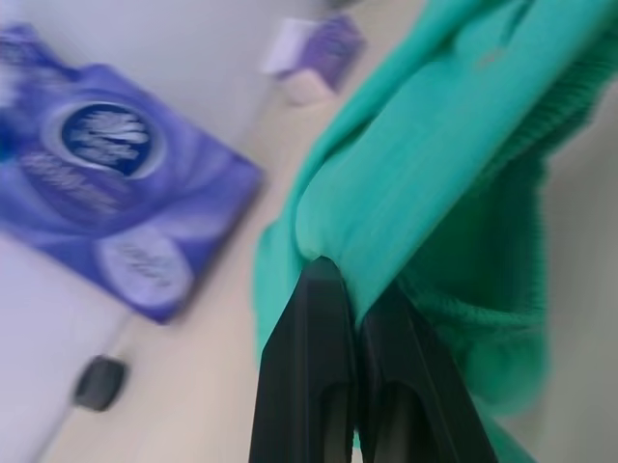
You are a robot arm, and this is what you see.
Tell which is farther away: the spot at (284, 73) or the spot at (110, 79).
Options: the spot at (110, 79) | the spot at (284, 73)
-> the spot at (284, 73)
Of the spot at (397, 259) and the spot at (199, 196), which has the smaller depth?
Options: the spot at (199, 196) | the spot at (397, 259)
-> the spot at (397, 259)
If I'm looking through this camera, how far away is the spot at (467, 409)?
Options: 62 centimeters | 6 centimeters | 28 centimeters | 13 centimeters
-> 6 centimeters
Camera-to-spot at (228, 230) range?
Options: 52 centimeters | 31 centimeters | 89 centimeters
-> 52 centimeters
